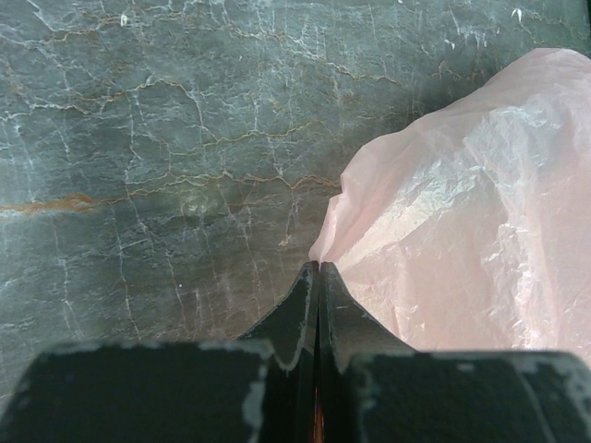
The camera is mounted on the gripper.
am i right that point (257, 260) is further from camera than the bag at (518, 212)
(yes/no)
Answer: Yes
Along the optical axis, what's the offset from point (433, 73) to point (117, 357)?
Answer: -186 mm
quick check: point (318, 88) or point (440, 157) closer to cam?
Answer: Point (440, 157)
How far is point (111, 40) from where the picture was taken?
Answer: 139 mm
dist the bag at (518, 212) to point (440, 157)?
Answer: 40 mm
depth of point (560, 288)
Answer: 155 mm
